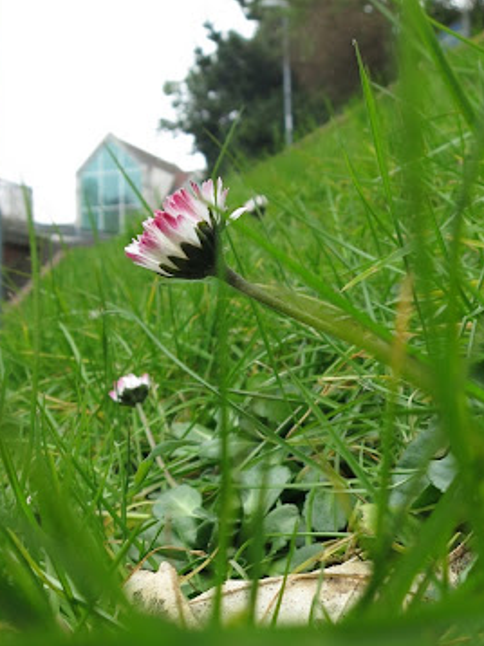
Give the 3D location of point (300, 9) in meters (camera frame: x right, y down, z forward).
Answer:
(0.97, -5.15, 13.46)

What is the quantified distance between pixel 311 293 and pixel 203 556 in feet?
1.41

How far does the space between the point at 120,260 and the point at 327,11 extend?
1174 cm

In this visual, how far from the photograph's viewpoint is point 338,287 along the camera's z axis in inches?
39.6

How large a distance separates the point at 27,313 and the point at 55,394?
0.55 m

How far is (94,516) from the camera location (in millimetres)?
698

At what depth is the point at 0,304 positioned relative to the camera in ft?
7.15

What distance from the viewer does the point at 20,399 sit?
4.44ft

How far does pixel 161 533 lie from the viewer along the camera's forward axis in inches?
32.4

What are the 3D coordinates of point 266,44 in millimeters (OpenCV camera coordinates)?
(680, -7677, 22585)

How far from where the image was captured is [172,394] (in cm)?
120

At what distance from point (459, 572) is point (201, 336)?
72 centimetres

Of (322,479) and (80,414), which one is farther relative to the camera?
(80,414)

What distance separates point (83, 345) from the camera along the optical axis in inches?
59.2

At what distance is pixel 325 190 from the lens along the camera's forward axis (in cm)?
189

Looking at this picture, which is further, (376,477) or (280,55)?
(280,55)

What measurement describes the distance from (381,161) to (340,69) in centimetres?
1572

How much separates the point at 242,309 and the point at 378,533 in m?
0.92

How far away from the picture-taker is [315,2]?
13155 mm

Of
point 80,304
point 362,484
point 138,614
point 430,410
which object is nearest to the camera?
point 138,614

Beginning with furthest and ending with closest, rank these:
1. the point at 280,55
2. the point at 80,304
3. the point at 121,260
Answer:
the point at 280,55 → the point at 121,260 → the point at 80,304

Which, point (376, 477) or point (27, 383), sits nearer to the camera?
point (376, 477)

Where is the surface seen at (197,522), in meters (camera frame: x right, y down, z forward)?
(-0.04, 0.19, 0.82)
